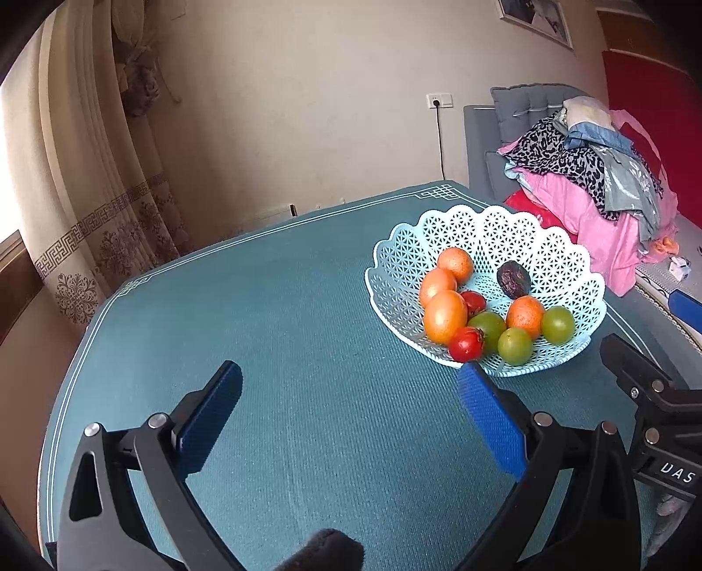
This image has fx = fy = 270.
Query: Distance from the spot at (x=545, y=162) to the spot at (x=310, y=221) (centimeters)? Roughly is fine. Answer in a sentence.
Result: The actual distance between the spot at (x=310, y=221) and the spot at (x=545, y=162) is close to 133 centimeters.
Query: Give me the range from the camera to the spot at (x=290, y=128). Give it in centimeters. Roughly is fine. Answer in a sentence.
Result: The estimated depth of the spot at (x=290, y=128) from the camera is 116 centimeters.
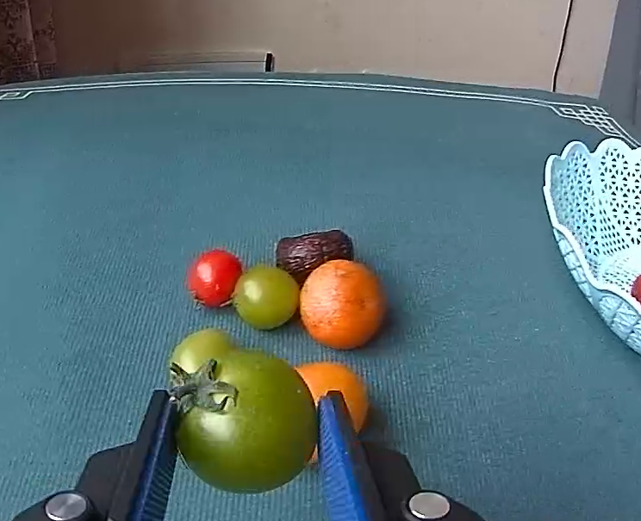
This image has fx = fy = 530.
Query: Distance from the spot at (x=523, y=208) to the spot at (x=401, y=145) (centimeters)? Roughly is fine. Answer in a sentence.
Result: The actual distance between the spot at (x=401, y=145) and the spot at (x=523, y=208) is close to 11 centimeters.
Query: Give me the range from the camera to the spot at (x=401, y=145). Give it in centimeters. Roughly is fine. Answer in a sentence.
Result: The estimated depth of the spot at (x=401, y=145) from the camera is 42 centimeters.
